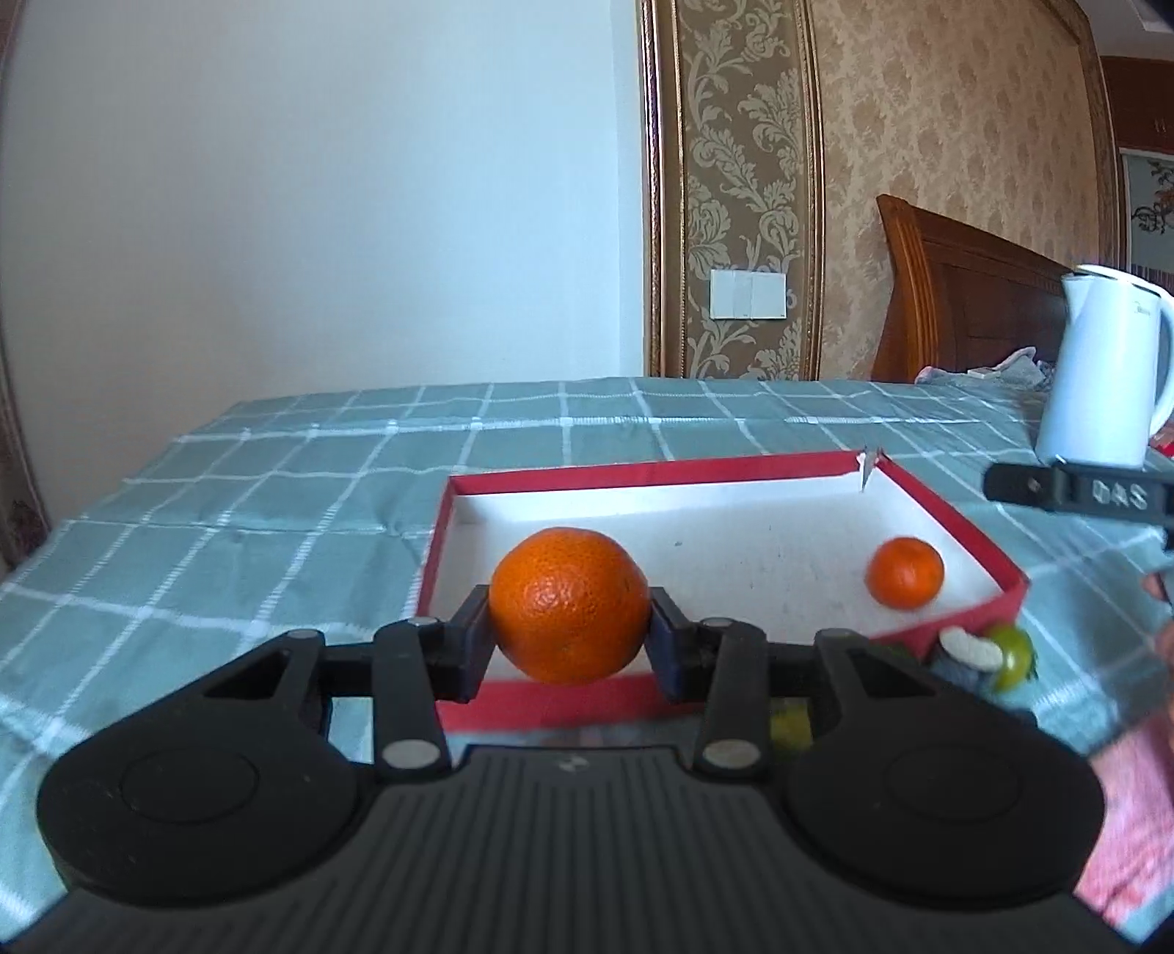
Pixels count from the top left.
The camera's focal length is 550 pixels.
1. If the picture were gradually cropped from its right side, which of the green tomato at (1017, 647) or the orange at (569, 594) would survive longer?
The orange.
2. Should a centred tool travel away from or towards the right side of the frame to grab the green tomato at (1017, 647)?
Towards.
